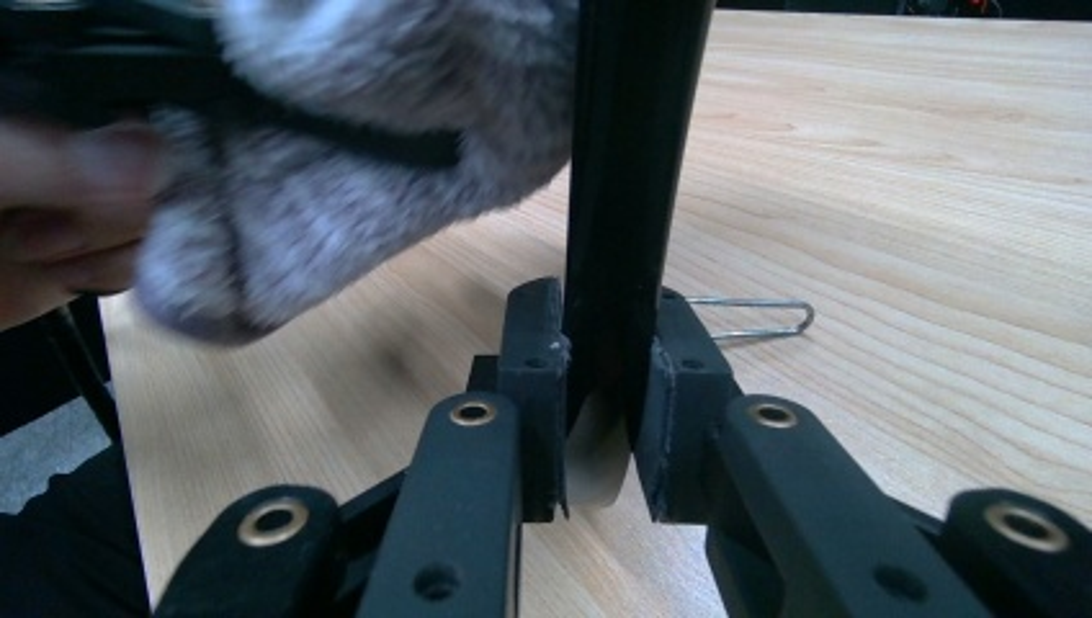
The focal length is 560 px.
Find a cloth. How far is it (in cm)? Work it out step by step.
Position in the image: (287, 212)
Edges: (173, 172), (557, 172)
Size in pixels = 557 − 173 = 384 px
True size ≈ 7.8 cm
Depth = focal length × true size / size in pixels = 560 × 7.8 / 384 = 11.4 cm
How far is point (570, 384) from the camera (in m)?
0.090
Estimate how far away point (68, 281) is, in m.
0.152
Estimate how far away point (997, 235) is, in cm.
21.8
